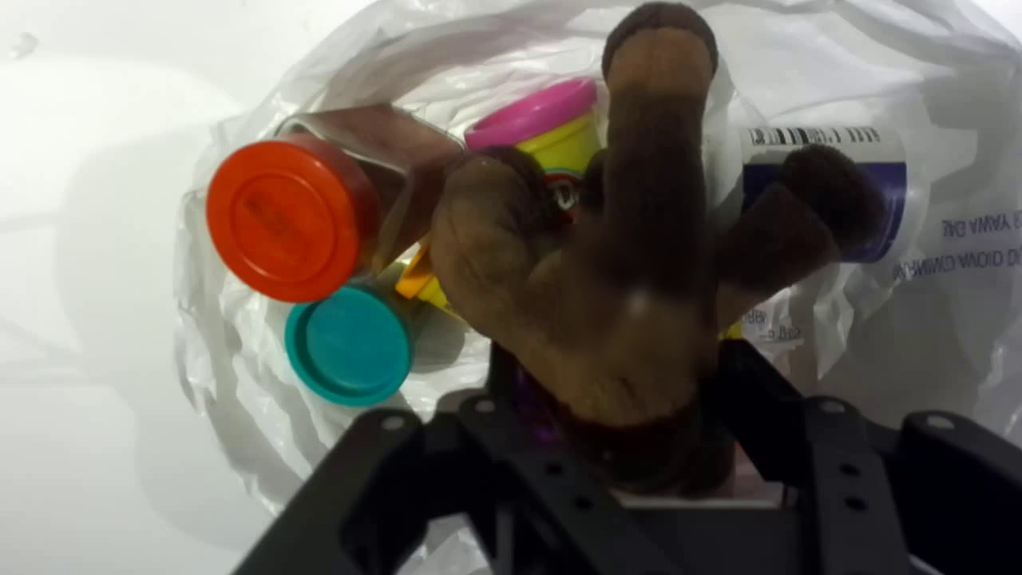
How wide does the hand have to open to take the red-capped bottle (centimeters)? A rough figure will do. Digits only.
5
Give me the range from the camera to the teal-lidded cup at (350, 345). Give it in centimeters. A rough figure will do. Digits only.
22
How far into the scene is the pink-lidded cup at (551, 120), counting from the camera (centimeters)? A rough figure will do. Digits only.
19
